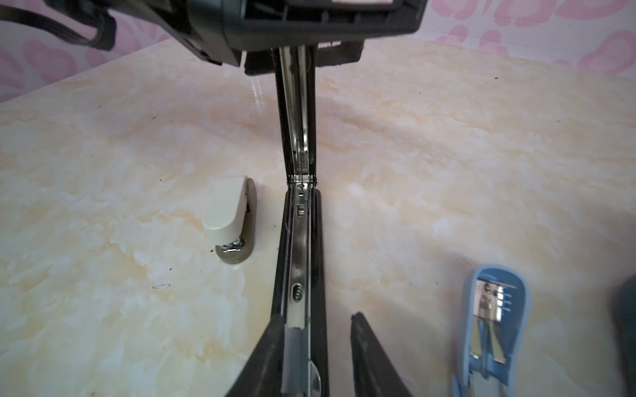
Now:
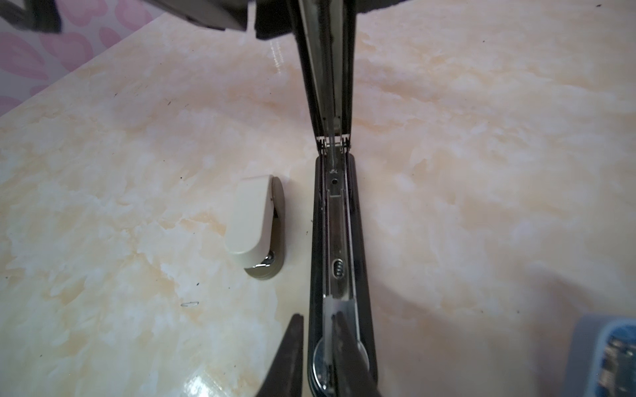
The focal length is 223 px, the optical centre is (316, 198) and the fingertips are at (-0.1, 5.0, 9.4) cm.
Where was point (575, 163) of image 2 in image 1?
[479, 180]
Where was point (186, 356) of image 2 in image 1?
[154, 331]
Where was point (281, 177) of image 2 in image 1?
[255, 181]
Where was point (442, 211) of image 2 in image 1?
[384, 211]
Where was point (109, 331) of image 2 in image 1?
[74, 314]
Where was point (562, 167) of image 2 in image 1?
[470, 182]
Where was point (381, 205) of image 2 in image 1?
[337, 206]
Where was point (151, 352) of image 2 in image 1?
[118, 330]
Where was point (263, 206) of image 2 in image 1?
[238, 196]
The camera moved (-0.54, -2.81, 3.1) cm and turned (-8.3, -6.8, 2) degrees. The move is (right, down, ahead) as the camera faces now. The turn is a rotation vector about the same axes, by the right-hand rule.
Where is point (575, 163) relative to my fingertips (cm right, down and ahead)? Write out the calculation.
Match in image 1: (479, 180)
Lens distortion: small
Without the rotation = (479, 180) rotated by (8.3, 6.8, -2) degrees = (527, 136)
Shift in x = 527 − 575 = -48 px
Pixels from centre = 527 − 316 = 211 px
Depth = (focal length × move right − pixels from centre × move ahead) / shift = (223 × (-0.54) − 211 × 3.1) / (-48) = (-120.42 − 654.1) / (-48) = -774.52 / (-48) = 16.1 cm
Right of the camera ≈ 18.8 cm
Down from the camera ≈ -2.4 cm
From the fingertips = (right, down, depth) − fingertips = (18.8, -2.4, 16.1) − (-0.1, 5.0, 9.4) = (18.9, -7.4, 6.7) cm
Between the fingers? no
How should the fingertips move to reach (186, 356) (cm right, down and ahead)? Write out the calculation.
Match in image 1: (154, 331)
Lens distortion: small
Without the rotation = (154, 331) rotated by (8.3, 6.8, -2) degrees = (204, 287)
Shift in y = 287 − 356 = -69 px
Pixels from centre = 287 − 198 = 89 px
Depth = (focal length × move down − pixels from centre × move ahead) / shift = (223 × (-2.81) − 89 × 3.1) / (-69) = (-626.63 − 275.9) / (-69) = -902.53 / (-69) = 13.1 cm
Right of the camera ≈ -7.7 cm
Down from the camera ≈ 8.7 cm
From the fingertips = (right, down, depth) − fingertips = (-7.7, 8.7, 13.1) − (-0.1, 5.0, 9.4) = (-7.6, 3.7, 3.7) cm
Between the fingers? no
